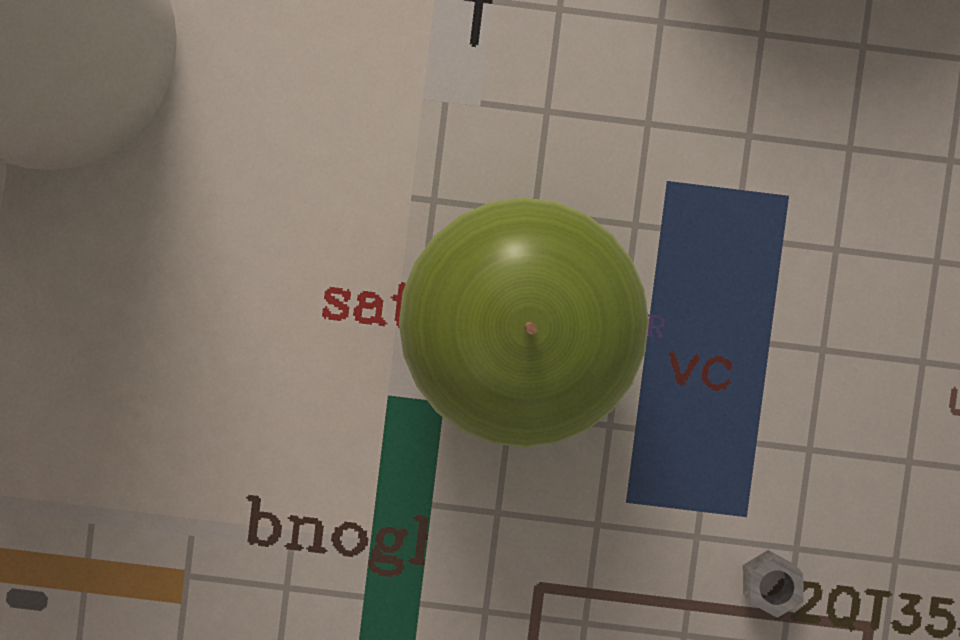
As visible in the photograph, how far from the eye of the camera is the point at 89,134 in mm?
259

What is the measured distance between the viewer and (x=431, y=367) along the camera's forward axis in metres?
0.232

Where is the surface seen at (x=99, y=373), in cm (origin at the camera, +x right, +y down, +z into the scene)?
(-11.8, 1.7, 28.4)

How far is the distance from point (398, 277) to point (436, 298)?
57 mm

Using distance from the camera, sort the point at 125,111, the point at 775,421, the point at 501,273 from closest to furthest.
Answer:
the point at 501,273, the point at 125,111, the point at 775,421

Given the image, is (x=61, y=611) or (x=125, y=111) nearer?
(x=125, y=111)

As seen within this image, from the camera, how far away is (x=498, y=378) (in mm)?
223

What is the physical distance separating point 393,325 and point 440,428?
35 mm

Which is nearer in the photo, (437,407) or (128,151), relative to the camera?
(437,407)

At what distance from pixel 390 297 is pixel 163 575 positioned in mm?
113

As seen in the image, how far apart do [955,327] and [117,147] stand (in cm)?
26.5

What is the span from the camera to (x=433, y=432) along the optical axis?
28.5 centimetres

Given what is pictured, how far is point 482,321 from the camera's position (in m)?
0.222

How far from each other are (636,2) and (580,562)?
0.174 meters

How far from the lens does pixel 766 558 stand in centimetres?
28.1

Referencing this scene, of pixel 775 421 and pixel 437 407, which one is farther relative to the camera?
pixel 775 421

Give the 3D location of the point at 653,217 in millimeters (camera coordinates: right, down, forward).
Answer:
(54, -32, 283)

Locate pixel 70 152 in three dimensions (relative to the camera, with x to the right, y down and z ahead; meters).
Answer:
(-0.119, -0.048, 0.264)

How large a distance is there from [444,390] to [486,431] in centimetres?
1.6

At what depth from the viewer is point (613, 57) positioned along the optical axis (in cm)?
28.1

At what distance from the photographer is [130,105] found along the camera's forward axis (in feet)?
0.866

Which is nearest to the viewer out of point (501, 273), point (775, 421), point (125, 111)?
point (501, 273)

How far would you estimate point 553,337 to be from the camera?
0.726ft
